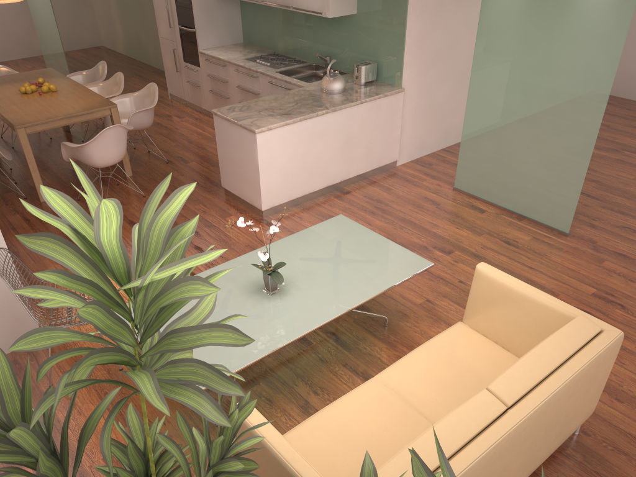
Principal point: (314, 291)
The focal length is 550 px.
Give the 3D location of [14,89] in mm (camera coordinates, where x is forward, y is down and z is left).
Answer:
(6311, -2333, 3445)

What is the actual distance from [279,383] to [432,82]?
4.20 m

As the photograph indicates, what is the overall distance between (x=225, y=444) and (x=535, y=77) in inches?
173

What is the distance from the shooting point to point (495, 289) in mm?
3164

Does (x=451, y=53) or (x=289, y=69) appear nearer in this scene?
(x=451, y=53)

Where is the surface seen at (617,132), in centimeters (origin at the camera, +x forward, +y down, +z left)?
(718, -208, -398)

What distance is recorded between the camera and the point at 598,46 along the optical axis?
4.23 meters

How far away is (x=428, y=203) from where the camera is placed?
5617 mm

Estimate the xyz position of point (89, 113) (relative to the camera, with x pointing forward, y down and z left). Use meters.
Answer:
(5.67, -1.84, 2.33)

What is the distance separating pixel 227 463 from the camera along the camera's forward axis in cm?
159

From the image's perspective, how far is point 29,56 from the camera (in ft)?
36.2

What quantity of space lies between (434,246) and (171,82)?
18.1ft

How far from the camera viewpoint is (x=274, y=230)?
3.17m

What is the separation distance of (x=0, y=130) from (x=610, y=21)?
7414 mm

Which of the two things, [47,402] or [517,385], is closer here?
[47,402]

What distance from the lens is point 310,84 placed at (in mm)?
5983

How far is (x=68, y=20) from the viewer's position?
1119cm

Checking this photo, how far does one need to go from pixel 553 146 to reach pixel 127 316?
446 centimetres

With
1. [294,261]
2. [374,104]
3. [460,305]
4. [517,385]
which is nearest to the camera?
[517,385]

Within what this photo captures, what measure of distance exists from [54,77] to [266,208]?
11.6 ft

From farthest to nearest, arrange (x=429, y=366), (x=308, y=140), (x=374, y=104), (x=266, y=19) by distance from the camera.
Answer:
(x=266, y=19) → (x=374, y=104) → (x=308, y=140) → (x=429, y=366)

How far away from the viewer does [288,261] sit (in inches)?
147

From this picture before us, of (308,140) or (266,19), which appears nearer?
(308,140)
